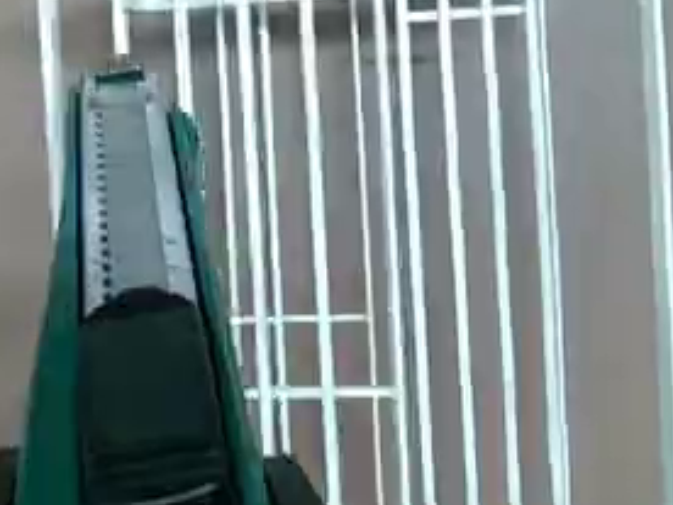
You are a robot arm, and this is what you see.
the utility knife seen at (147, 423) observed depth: 0.13 meters
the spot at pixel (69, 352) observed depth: 0.14 meters
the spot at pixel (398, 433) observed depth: 0.44 meters
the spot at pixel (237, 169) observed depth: 0.42 meters
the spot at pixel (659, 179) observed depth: 0.29 meters
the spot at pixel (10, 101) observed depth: 0.42 meters
